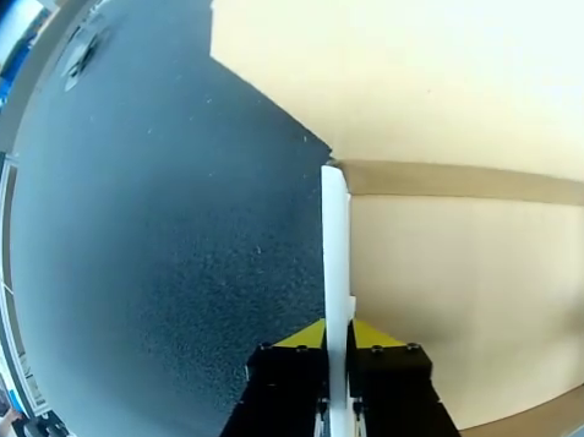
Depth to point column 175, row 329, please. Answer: 12.8 cm
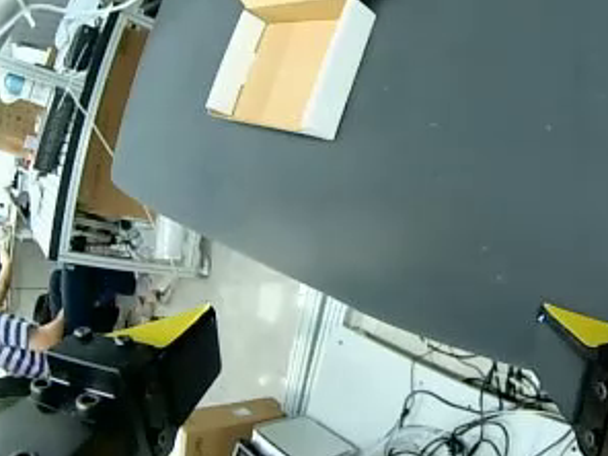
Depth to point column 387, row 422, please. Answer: 109.1 cm
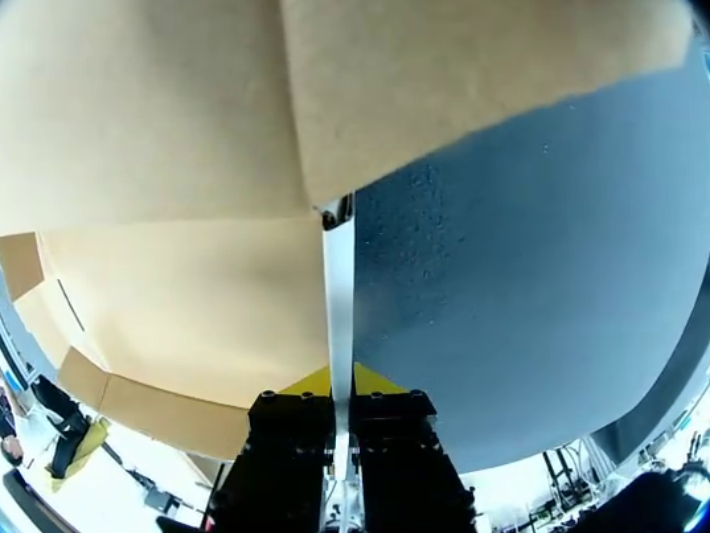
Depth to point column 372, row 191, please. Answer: 11.6 cm
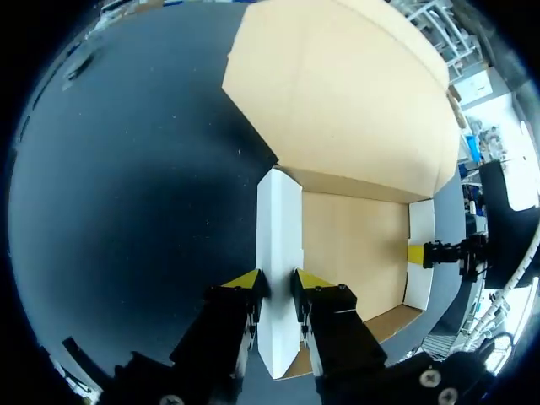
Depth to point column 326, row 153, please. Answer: 9.9 cm
